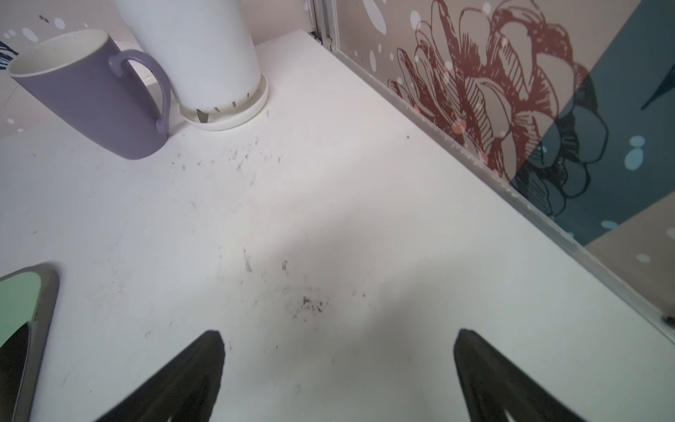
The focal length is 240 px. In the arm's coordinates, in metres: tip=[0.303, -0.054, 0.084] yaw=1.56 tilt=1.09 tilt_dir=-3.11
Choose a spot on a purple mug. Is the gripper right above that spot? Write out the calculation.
Purple mug: pixel (76, 72)
Where the gripper would land: (346, 363)
Gap right in the picture ≈ -0.221 m
Gap up in the picture ≈ 0.188 m
Picture right, in the arm's axes = (cos(yaw), sin(yaw)) = (cos(1.56), sin(1.56)) = (0.011, 1.000)
Picture up, in the arm's axes = (-sin(yaw), cos(yaw)) = (-1.000, 0.011)
Move = gap right × picture right + gap up × picture up = -0.221 × (0.011, 1.000) + 0.188 × (-1.000, 0.011) = (-0.190, -0.219) m
New position = tip + move = (0.303, -0.054) + (-0.190, -0.219) = (0.113, -0.273) m
Length of the move = √((-0.190)² + (-0.219)²) = 0.290 m
Lined up (within 0.02 m)? 0.290 ≥ 0.02, so no
